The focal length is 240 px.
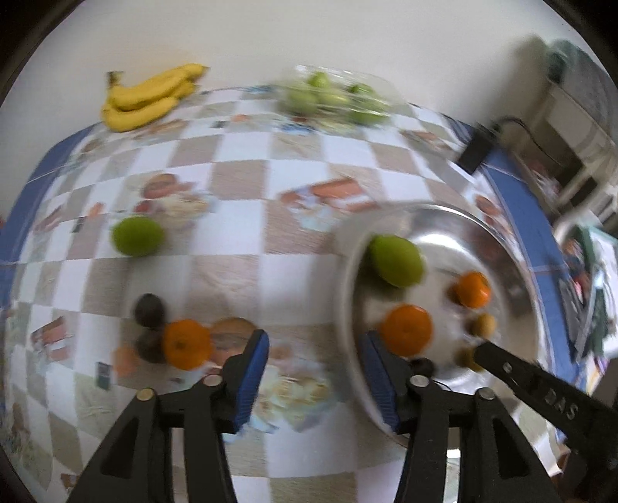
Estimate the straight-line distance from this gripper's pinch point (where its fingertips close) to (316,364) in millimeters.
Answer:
53

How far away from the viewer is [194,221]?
210 millimetres

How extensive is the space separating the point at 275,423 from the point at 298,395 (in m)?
0.028

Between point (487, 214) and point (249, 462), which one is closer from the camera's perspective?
point (249, 462)

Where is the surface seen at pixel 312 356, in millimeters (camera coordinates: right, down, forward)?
(-1, 63, 173)

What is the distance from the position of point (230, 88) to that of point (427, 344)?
0.521 m

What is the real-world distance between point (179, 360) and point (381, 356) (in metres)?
0.130

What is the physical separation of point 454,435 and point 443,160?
365 mm

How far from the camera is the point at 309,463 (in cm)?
13.6

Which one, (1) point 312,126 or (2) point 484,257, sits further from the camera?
(1) point 312,126

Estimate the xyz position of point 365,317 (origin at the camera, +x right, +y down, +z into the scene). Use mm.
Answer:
(42, 36, 186)

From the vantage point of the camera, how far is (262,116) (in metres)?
0.296

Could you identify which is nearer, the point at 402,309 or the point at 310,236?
the point at 402,309

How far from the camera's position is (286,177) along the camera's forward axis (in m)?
0.243

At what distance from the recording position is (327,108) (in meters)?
0.286

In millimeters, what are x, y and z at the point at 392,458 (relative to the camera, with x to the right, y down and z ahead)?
(64, 150, 141)

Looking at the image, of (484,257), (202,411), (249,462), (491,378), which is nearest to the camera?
(202,411)

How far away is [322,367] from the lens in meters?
0.170

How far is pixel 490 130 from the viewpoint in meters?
0.197

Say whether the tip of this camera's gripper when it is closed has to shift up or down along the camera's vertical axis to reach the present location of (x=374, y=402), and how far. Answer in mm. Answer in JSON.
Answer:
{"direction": "down", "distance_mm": 49}

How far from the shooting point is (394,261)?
0.178 metres

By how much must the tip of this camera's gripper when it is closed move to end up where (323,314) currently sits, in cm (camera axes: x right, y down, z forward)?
(0.8, -0.1, 5.8)

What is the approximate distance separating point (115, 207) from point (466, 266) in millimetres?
416

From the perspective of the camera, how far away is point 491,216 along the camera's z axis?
270 millimetres

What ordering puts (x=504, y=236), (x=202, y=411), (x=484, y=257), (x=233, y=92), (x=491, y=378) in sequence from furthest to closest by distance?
(x=233, y=92) → (x=504, y=236) → (x=484, y=257) → (x=491, y=378) → (x=202, y=411)

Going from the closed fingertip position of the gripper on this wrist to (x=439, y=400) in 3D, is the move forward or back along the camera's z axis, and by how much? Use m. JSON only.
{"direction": "back", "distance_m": 0.066}

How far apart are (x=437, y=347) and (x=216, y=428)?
192 mm
